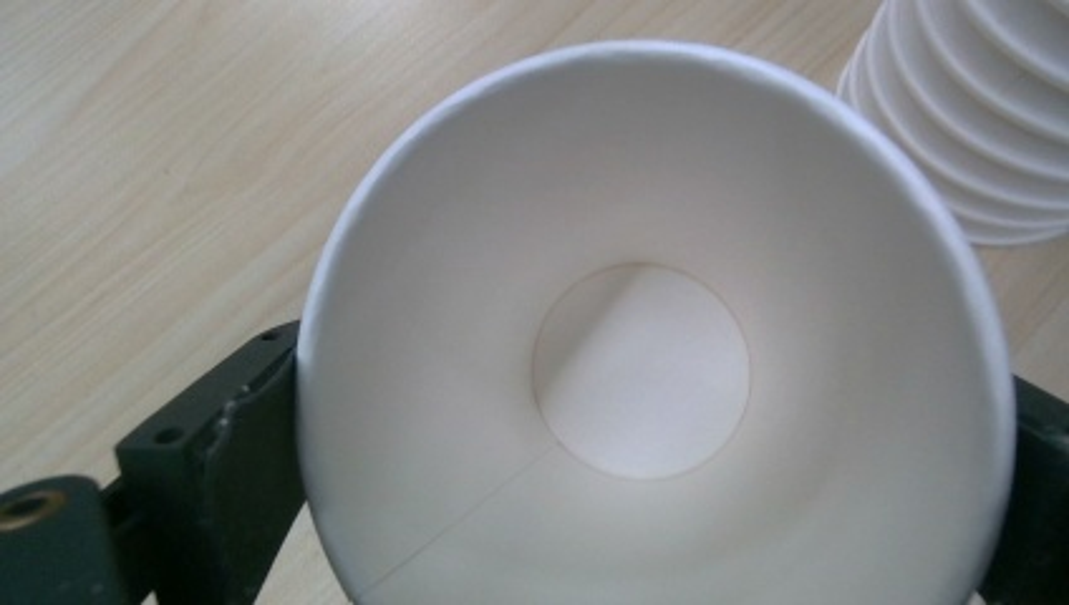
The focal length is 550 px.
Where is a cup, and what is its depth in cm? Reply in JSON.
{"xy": [656, 341], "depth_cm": 10.1}
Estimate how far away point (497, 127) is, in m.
0.071
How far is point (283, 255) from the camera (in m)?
0.190
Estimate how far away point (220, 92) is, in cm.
21.3
